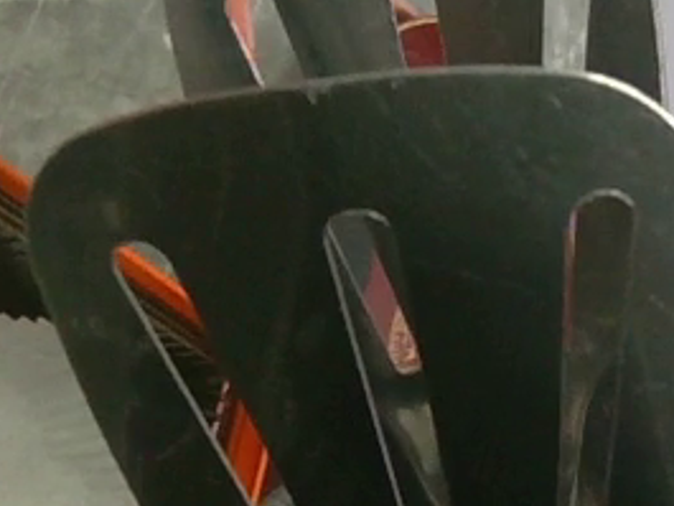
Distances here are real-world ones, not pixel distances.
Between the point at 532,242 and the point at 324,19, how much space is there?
4.0 cm

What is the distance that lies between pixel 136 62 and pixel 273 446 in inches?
11.61

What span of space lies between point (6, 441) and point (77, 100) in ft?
0.34

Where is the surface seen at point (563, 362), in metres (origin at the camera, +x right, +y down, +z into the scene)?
(0.016, 0.008, 0.075)

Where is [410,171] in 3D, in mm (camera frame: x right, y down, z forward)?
(5, -5, 71)

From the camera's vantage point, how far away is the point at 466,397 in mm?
78

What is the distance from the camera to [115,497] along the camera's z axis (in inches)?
12.13

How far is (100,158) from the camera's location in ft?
0.24

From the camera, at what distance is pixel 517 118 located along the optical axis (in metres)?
0.07

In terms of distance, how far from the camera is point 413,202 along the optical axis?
0.235 feet

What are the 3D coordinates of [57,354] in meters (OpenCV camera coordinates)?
(-0.070, 0.027, 0.296)

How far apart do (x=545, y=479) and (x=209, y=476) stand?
2.6 cm

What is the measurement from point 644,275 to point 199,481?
0.04 m

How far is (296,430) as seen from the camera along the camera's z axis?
0.08 m

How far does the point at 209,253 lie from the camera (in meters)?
0.08

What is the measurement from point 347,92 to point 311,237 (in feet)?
0.04

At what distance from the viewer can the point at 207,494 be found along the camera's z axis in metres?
0.09

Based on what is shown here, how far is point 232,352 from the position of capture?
8.0 centimetres
